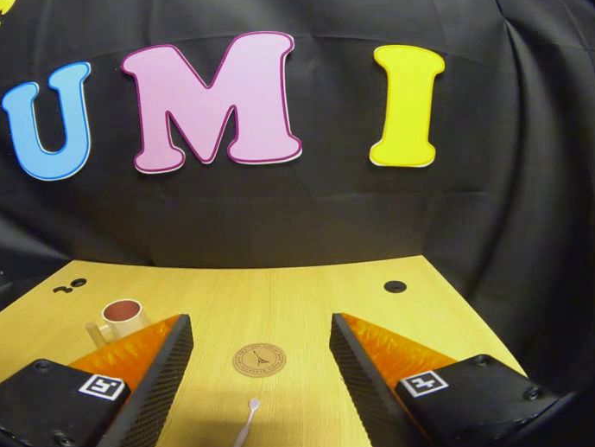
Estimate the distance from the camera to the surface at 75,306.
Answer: 49.1 cm
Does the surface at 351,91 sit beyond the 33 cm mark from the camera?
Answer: yes
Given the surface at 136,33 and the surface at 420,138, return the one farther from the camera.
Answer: the surface at 420,138
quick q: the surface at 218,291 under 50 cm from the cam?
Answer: no
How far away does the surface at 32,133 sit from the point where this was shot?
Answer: 41.8 cm
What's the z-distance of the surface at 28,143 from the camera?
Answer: 42.4 cm
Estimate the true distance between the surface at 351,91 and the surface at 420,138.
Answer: 20.1 cm
